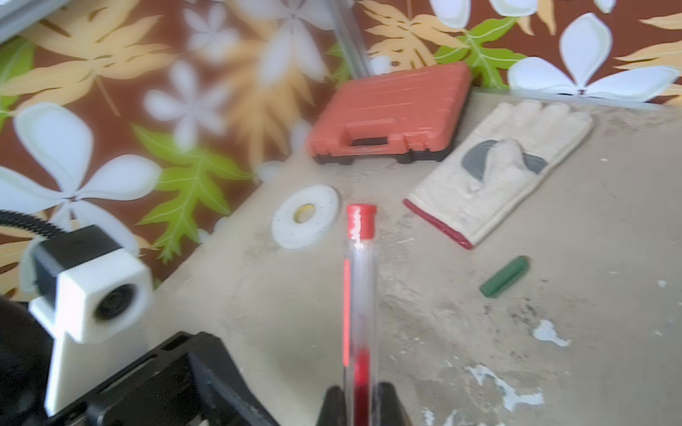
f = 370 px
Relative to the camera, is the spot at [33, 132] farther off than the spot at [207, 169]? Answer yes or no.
No.
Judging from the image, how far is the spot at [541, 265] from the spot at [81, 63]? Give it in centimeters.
66.5cm.
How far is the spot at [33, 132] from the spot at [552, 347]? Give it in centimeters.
69.7cm.
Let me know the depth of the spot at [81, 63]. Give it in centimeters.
54.0cm.
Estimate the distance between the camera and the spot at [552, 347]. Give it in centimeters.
34.3cm.
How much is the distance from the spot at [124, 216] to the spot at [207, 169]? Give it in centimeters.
15.9cm.
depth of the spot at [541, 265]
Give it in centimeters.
39.5cm.
